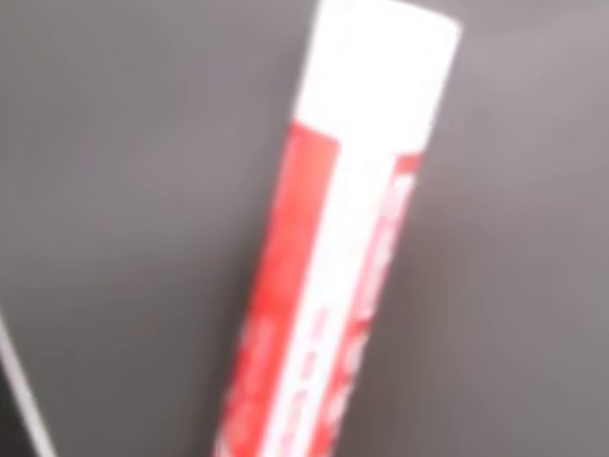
From the surface at (572, 249) to the marker at (318, 320) it is 47 mm.
The depth of the marker at (318, 320) is 92 mm.
The distance from the camera to the surface at (337, 230) is 89 mm.
Going straight from the surface at (341, 141) to the surface at (408, 277) covers 40 mm.
The surface at (572, 249) has a depth from the camera of 108 mm.
Along the camera's viewing axis, the surface at (408, 277) is 116 mm out.
